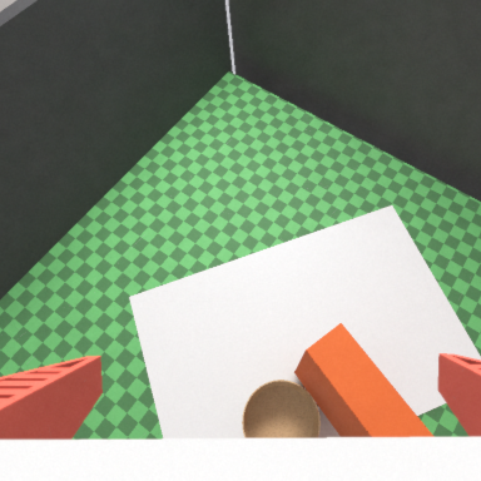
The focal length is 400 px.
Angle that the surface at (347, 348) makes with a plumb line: 90°
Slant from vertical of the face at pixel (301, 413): 90°
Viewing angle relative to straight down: 25°
